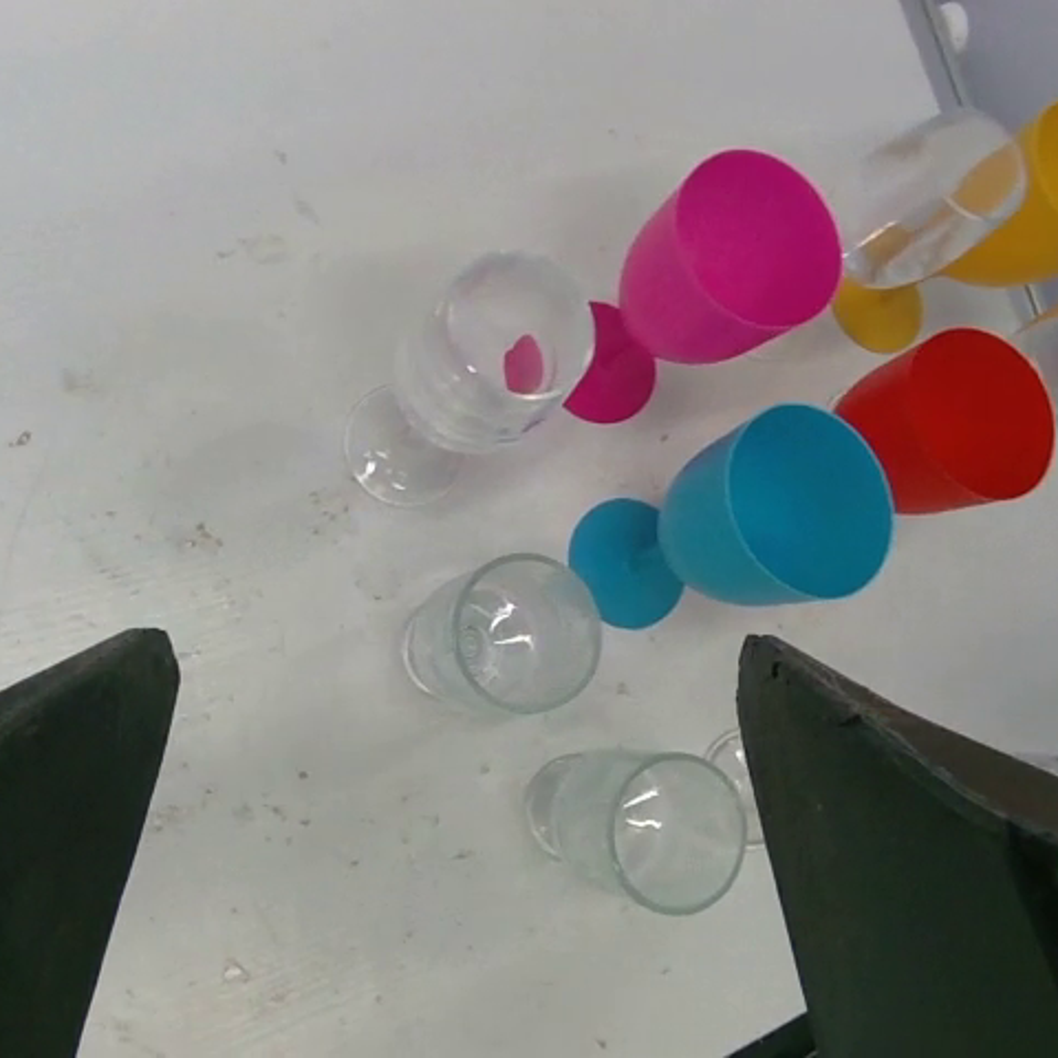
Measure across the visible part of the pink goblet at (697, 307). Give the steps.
Actual size ≈ 7.0 cm
Endpoints: (650, 219), (725, 359)
Size in pixels = √((725 - 650)² + (359 - 219)²) = 159 px
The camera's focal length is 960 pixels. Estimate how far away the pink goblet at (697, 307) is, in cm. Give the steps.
Depth = focal length · actual size / size in pixels = 960 · 7.0 / 159 = 42.3 cm
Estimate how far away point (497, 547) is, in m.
0.526
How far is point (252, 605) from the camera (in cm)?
48.0
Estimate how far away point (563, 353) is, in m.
0.355
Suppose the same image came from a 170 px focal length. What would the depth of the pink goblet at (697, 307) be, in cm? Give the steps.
Depth = focal length · actual size / size in pixels = 170 · 7.0 / 159 = 7.5 cm
